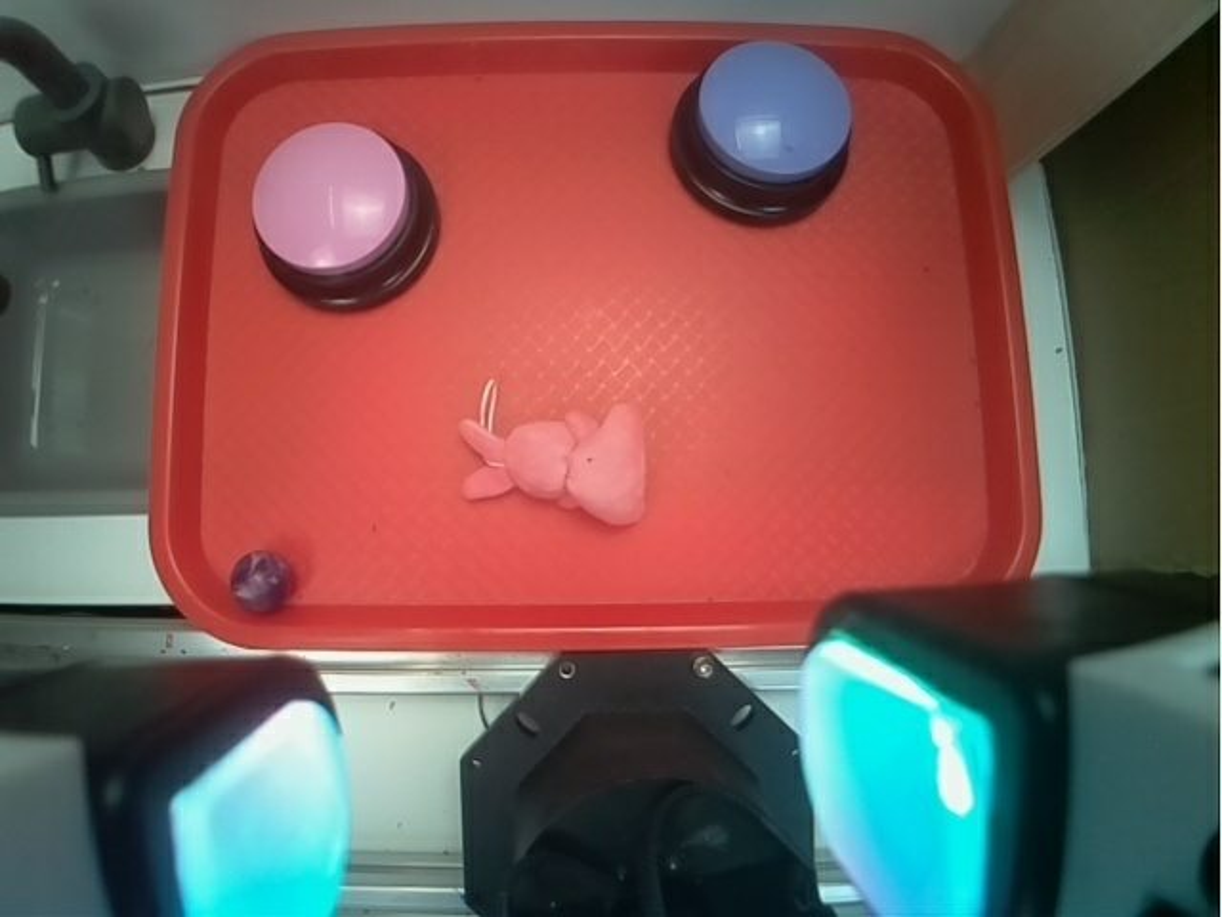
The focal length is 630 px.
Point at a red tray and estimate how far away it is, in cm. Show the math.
Pixel: (804, 480)
Endpoints: (159, 337), (1024, 337)
Span in pixels = 1024 - 159 = 865 px
Actual span ~ 40.5 cm
Depth = focal length * actual span / span in pixels = 630 * 40.5 / 865 = 29.5 cm
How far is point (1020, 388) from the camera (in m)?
0.286
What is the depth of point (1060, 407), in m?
0.301
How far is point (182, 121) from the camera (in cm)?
28.8
